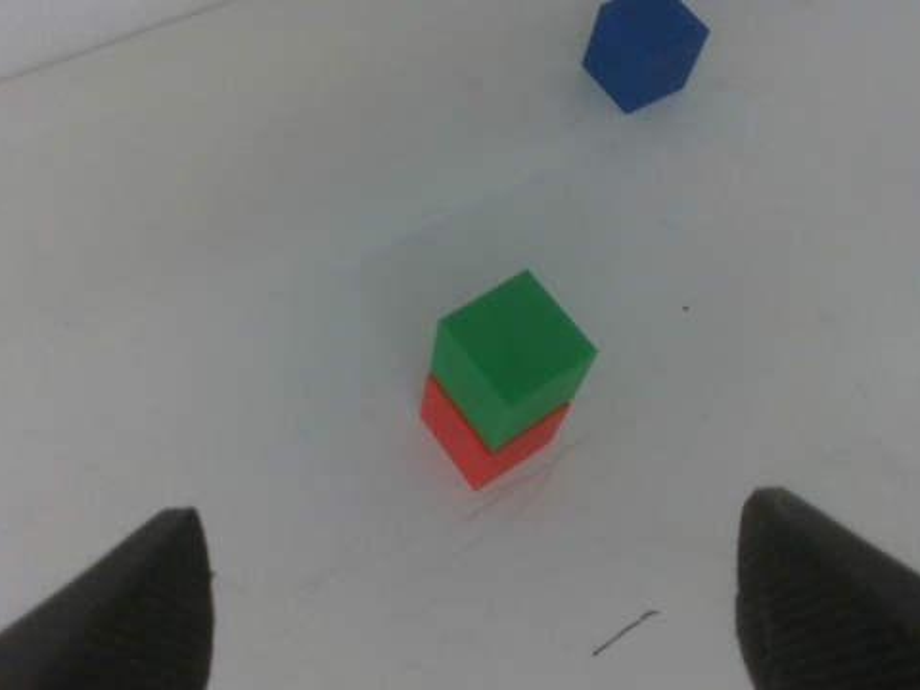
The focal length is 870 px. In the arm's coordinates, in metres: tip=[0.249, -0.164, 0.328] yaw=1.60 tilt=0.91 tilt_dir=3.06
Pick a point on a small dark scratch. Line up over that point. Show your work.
Small dark scratch: at (623, 631)
Where the gripper would land: below the picture
Gap right in the picture ≈ 0.111 m
Gap up in the picture ≈ 0.058 m
Picture right, in the arm's axes = (cos(yaw), sin(yaw)) = (cos(1.60), sin(1.60)) = (-0.029, 1.000)
Picture up, in the arm's axes = (-sin(yaw), cos(yaw)) = (-1.000, -0.029)
Move = gap right * picture right + gap up * picture up = 0.111 * (-0.029, 1.000) + 0.058 * (-1.000, -0.029) = (-0.061, 0.109) m
Goal = tip + move = (0.249, -0.164) + (-0.061, 0.109) = (0.188, -0.055) m
Distance to move = sqrt((-0.061)^2 + 0.109^2) = 0.125 m
Already lined up (within 0.02 m)? 0.125 >= 0.02, so no
